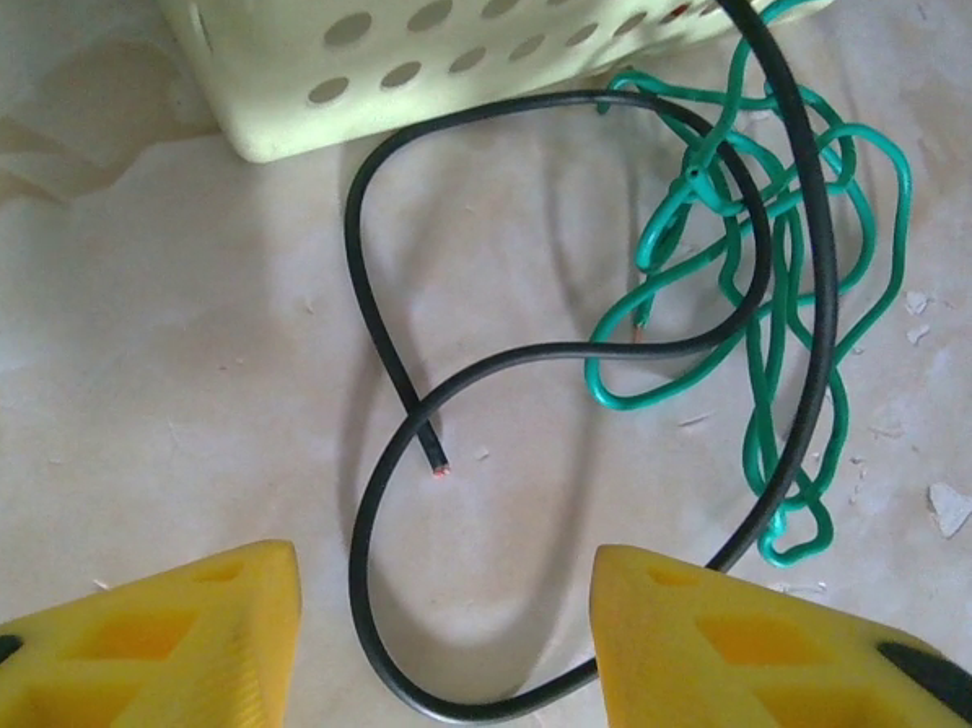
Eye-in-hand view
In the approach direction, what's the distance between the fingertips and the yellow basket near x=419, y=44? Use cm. 5.0 cm
